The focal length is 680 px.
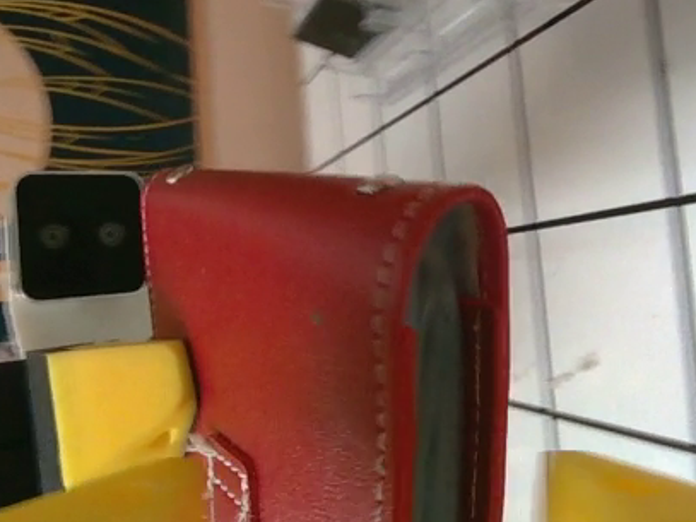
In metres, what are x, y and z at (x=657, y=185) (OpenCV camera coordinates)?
(0.129, -0.031, 0.279)

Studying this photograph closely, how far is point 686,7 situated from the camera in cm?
25.6

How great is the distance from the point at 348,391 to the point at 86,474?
0.267 ft

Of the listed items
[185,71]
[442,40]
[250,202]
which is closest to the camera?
[250,202]

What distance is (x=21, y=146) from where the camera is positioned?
728 mm

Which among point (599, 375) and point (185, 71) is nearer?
point (599, 375)

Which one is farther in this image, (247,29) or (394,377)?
(247,29)

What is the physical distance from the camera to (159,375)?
14.7cm

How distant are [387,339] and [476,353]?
0.02 meters

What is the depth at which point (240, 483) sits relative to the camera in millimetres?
128

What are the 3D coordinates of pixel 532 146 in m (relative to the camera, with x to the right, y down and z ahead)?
(0.099, -0.061, 0.357)

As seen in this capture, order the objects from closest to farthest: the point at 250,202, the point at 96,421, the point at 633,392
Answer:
the point at 250,202 < the point at 96,421 < the point at 633,392

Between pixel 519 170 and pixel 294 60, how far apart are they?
1.698 ft

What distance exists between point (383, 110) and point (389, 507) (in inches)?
18.93

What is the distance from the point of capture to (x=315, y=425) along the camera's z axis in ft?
0.34

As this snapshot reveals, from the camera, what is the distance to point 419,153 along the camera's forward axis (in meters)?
0.49

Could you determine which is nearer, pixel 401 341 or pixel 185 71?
pixel 401 341

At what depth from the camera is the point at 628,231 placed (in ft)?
0.97

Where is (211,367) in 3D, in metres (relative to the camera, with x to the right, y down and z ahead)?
(-0.027, 0.021, 0.137)

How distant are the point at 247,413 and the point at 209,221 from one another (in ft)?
0.12

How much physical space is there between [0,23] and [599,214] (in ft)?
2.25

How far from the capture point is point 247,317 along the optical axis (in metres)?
0.12

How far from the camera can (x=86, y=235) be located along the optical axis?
0.22 meters
